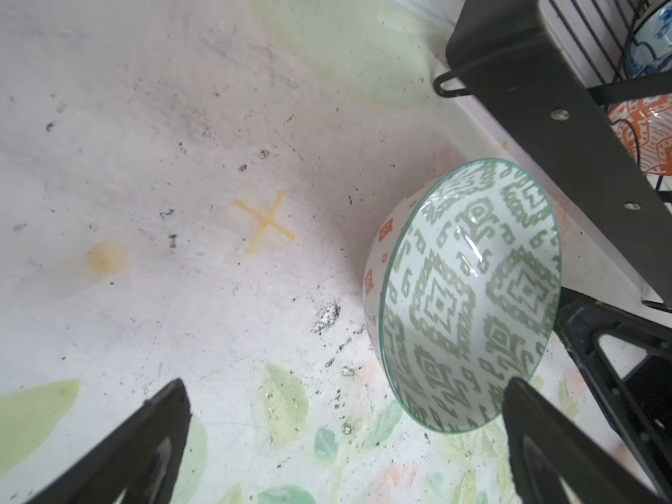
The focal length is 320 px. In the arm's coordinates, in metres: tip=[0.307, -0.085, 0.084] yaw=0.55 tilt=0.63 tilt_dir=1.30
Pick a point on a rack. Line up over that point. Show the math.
Rack: at (557, 4)
Going straight down, the gripper lands at: (274, 320)
Gap right in the picture ≈ 0.204 m
Gap up in the picture ≈ 0.185 m
Picture right, in the arm's axes = (cos(yaw), sin(yaw)) = (cos(0.55), sin(0.55)) = (0.853, 0.523)
Picture up, in the arm's axes = (-sin(yaw), cos(yaw)) = (-0.523, 0.853)
Move = gap right · picture right + gap up · picture up = 0.204 · (0.853, 0.523) + 0.185 · (-0.523, 0.853) = (0.077, 0.264) m
Goal = tip + move = (0.307, -0.085) + (0.077, 0.264) = (0.384, 0.179) m
Distance to move = √(0.077² + 0.264²) = 0.275 m
Lined up before the move (within 0.02 m)? 0.275 ≥ 0.02, so no
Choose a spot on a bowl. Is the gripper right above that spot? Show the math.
Bowl: at (462, 281)
Going straight down, the gripper lands at: (274, 320)
Gap right in the picture ≈ 0.114 m
Gap up in the picture ≈ 0.008 m
Picture right, in the arm's axes = (cos(yaw), sin(yaw)) = (cos(0.55), sin(0.55)) = (0.853, 0.523)
Picture up, in the arm's axes = (-sin(yaw), cos(yaw)) = (-0.523, 0.853)
Move = gap right · picture right + gap up · picture up = 0.114 · (0.853, 0.523) + 0.008 · (-0.523, 0.853) = (0.093, 0.066) m
Goal = tip + move = (0.307, -0.085) + (0.093, 0.066) = (0.400, -0.019) m
Distance to move = √(0.093² + 0.066²) = 0.114 m
Lined up (within 0.02 m)? 0.114 ≥ 0.02, so no
